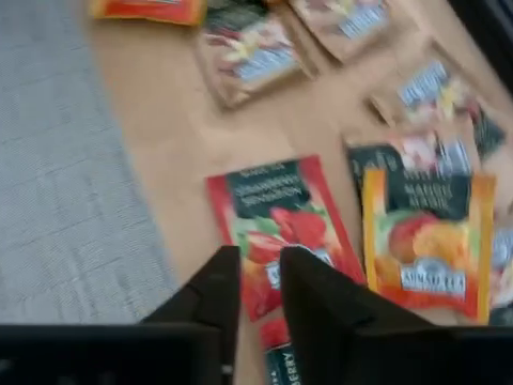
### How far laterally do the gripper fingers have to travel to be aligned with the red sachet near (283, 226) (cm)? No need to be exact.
Right: 2 cm.

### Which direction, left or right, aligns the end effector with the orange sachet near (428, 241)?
Right.

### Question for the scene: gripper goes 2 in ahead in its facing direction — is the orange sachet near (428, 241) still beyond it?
Yep.

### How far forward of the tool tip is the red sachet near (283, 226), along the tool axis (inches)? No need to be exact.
~3 in.

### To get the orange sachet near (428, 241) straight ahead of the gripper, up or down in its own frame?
Down.

